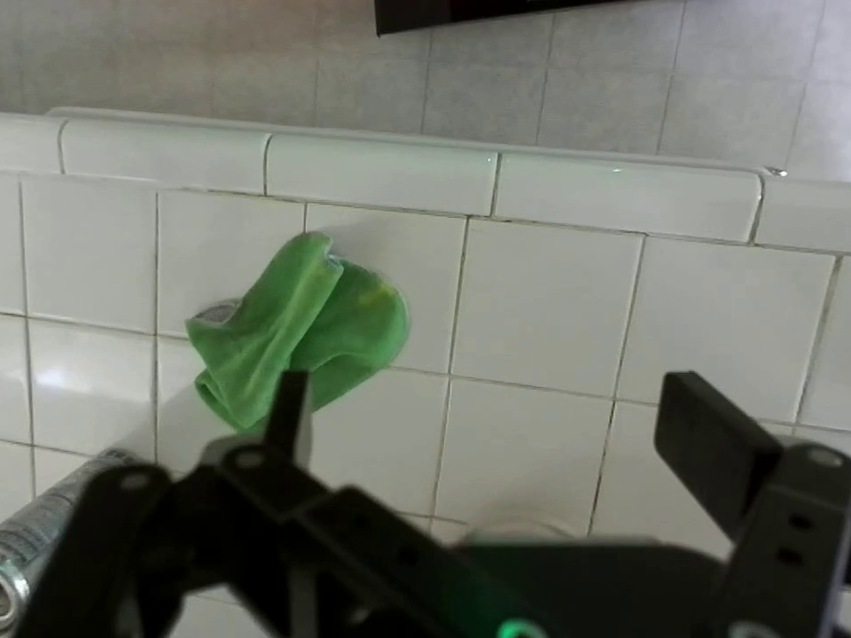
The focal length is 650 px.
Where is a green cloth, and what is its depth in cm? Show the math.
Location: (316, 322)
Opposite edges: (253, 285), (340, 396)
Size in pixels = √((340 − 253)² + (396 − 285)²) = 141 px
Actual size ≈ 10.1 cm
Distance from the camera = focal length × actual size / size in pixels = 650 × 10.1 / 141 = 46.6 cm
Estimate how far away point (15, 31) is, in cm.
150.7
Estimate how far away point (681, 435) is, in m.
0.149
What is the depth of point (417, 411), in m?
0.470
